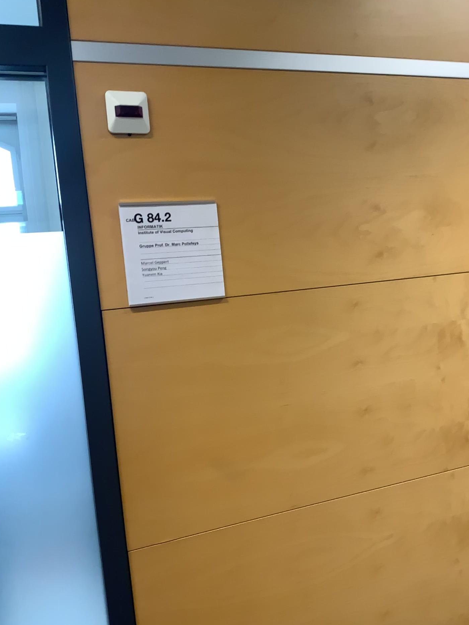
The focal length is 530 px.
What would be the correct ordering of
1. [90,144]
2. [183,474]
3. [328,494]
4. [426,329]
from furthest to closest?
[426,329], [328,494], [183,474], [90,144]

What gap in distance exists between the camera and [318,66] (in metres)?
1.24

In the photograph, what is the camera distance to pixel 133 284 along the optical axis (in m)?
1.10

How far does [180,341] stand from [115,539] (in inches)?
16.5

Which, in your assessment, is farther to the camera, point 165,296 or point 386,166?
point 386,166

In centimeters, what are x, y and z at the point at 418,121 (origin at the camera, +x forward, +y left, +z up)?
(134, -46, 48)

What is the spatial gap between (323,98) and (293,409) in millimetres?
732

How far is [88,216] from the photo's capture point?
1071mm

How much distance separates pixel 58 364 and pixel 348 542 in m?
0.79

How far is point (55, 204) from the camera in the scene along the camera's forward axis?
1.07 m

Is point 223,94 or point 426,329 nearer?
point 223,94

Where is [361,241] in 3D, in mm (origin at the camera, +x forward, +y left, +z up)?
(1291, -307, 172)

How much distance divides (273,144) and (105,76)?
0.39 metres

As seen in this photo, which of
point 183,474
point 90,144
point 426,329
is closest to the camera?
point 90,144

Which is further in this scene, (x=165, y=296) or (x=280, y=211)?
(x=280, y=211)

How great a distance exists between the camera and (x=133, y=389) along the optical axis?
3.64ft

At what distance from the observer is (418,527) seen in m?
1.35

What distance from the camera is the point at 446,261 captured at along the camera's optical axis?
4.48 ft

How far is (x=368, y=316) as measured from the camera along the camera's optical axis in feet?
4.27

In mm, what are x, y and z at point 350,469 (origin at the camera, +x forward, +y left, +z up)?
(1280, -279, -376)

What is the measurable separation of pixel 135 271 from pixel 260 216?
310mm

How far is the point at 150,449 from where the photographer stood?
1121 millimetres

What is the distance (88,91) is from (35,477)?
78 centimetres
